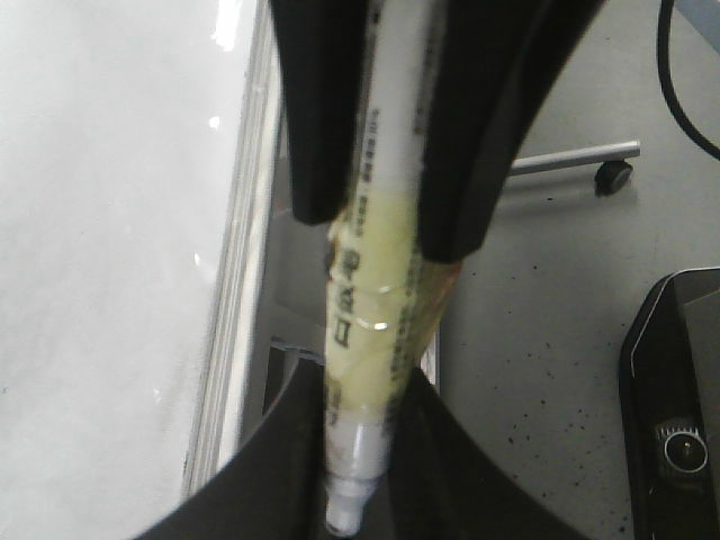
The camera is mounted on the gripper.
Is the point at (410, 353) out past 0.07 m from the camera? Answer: Yes
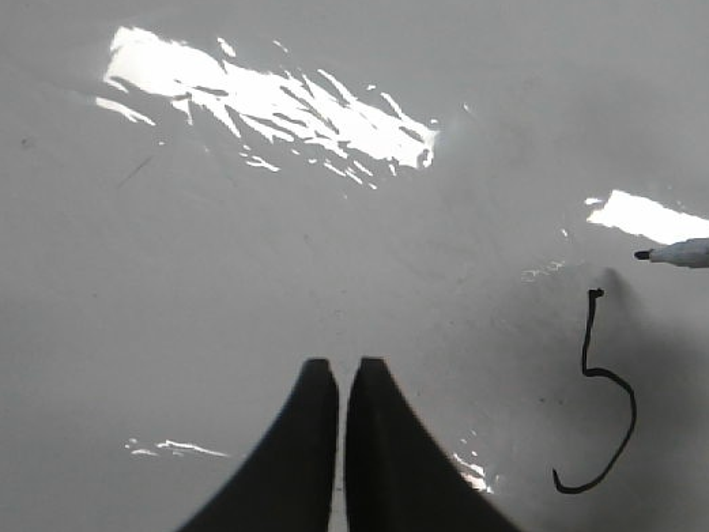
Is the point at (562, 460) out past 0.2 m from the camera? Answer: Yes
